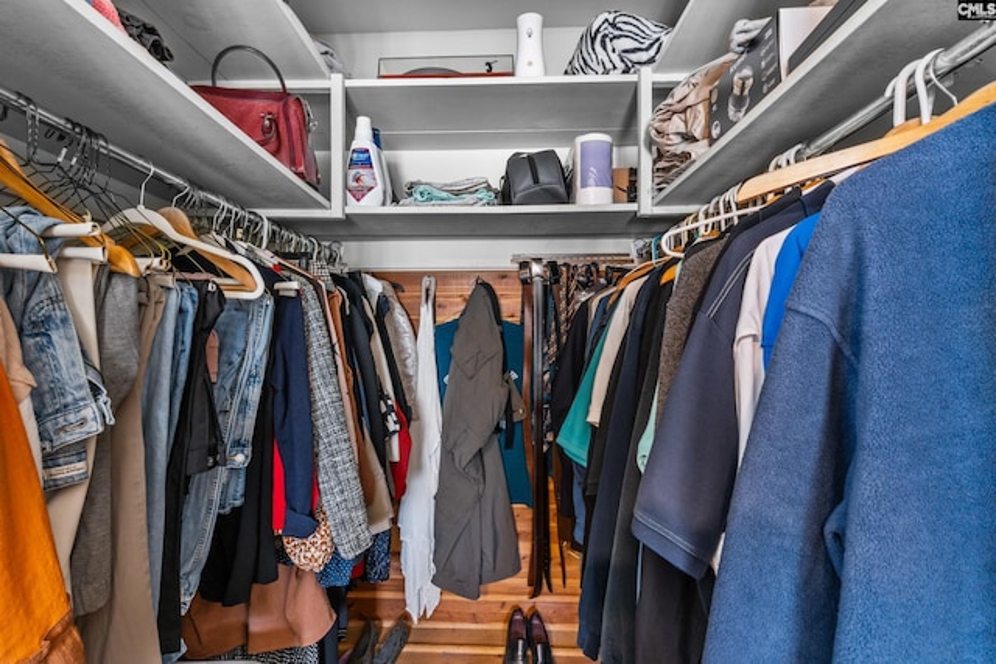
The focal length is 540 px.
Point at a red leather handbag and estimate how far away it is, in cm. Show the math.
Pixel: (268, 117)
Edge pixels: (213, 62), (319, 176)
Size in the image = √((319 − 213)² + (176 − 62)²) = 156 px
Actual size ≈ 32.0 cm
Distance from the camera = focal length × actual size ÷ size in the image = 540 × 32.0 ÷ 156 = 110.8 cm
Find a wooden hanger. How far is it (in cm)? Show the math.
Pixel: (864, 151)
Edge pixels: (736, 198), (995, 98)
Size in the image = √((995 − 736)² + (198 − 98)²) = 278 px
Actual size ≈ 31.9 cm
Distance from the camera = focal length × actual size ÷ size in the image = 540 × 31.9 ÷ 278 = 62.0 cm
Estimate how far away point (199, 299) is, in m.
0.78
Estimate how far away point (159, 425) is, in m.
0.72
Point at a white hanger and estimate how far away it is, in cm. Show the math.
Pixel: (193, 243)
Edge pixels: (131, 207), (262, 291)
Size in the image = √((262 − 131)² + (291 − 207)²) = 156 px
Actual size ≈ 22.8 cm
Distance from the camera = focal length × actual size ÷ size in the image = 540 × 22.8 ÷ 156 = 78.9 cm
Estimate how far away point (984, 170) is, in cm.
45.4
